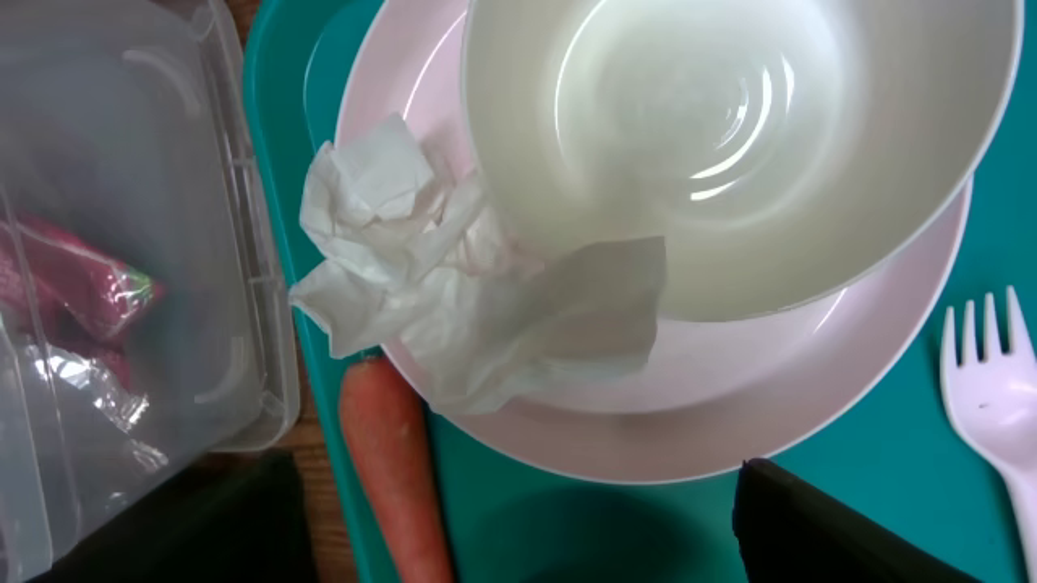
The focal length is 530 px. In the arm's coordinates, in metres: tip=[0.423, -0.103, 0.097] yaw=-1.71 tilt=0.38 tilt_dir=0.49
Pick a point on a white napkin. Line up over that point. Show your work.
White napkin: pixel (516, 326)
Going straight down, the gripper lands at: (552, 404)
Gap right in the image ≈ -0.010 m
Gap up in the image ≈ 0.020 m
Image right, in the arm's axes = (cos(yaw), sin(yaw)) = (cos(-1.71), sin(-1.71)) = (-0.139, -0.990)
Image up, in the arm's axes = (-sin(yaw), cos(yaw)) = (0.990, -0.139)
Move = gap right * image right + gap up * image up = -0.010 * (-0.139, -0.990) + 0.020 * (0.990, -0.139) = (0.021, 0.007) m
Target = tip + move = (0.423, -0.103) + (0.021, 0.007) = (0.444, -0.096) m
Distance to move = sqrt(0.021^2 + 0.007^2) = 0.022 m
Already lined up (within 0.02 m)? 0.022 >= 0.02, so no
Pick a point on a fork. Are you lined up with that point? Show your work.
Fork: pixel (989, 382)
Going straight down, the gripper lands at: (552, 404)
Gap right in the image ≈ 0.122 m
Gap up in the image ≈ 0.000 m
Image right, in the arm's axes = (cos(yaw), sin(yaw)) = (cos(-1.71), sin(-1.71)) = (-0.139, -0.990)
Image up, in the arm's axes = (-sin(yaw), cos(yaw)) = (0.990, -0.139)
Move = gap right * image right + gap up * image up = 0.122 * (-0.139, -0.990) + 0.000 * (0.990, -0.139) = (-0.017, -0.121) m
Target = tip + move = (0.423, -0.103) + (-0.017, -0.121) = (0.406, -0.224) m
Distance to move = sqrt((-0.017)^2 + (-0.121)^2) = 0.122 m
Lined up (within 0.02 m)? 0.122 >= 0.02, so no
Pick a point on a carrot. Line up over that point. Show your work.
Carrot: pixel (379, 405)
Going straight down, the gripper lands at: (552, 404)
Gap right in the image ≈ -0.069 m
Gap up in the image ≈ -0.021 m
Image right, in the arm's axes = (cos(yaw), sin(yaw)) = (cos(-1.71), sin(-1.71)) = (-0.139, -0.990)
Image up, in the arm's axes = (-sin(yaw), cos(yaw)) = (0.990, -0.139)
Move = gap right * image right + gap up * image up = -0.069 * (-0.139, -0.990) + (-0.021) * (0.990, -0.139) = (-0.011, 0.071) m
Target = tip + move = (0.423, -0.103) + (-0.011, 0.071) = (0.412, -0.032) m
Distance to move = sqrt((-0.011)^2 + 0.071^2) = 0.072 m
Already lined up (within 0.02 m)? 0.072 >= 0.02, so no
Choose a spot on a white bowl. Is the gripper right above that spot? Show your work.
White bowl: pixel (765, 130)
Going straight down, the gripper lands at: (552, 404)
Gap right in the image ≈ 0.055 m
Gap up in the image ≈ 0.073 m
Image right, in the arm's axes = (cos(yaw), sin(yaw)) = (cos(-1.71), sin(-1.71)) = (-0.139, -0.990)
Image up, in the arm's axes = (-sin(yaw), cos(yaw)) = (0.990, -0.139)
Move = gap right * image right + gap up * image up = 0.055 * (-0.139, -0.990) + 0.073 * (0.990, -0.139) = (0.065, -0.065) m
Target = tip + move = (0.423, -0.103) + (0.065, -0.065) = (0.488, -0.168) m
Distance to move = sqrt(0.065^2 + (-0.065)^2) = 0.092 m
Lined up (within 0.02 m)? 0.092 >= 0.02, so no
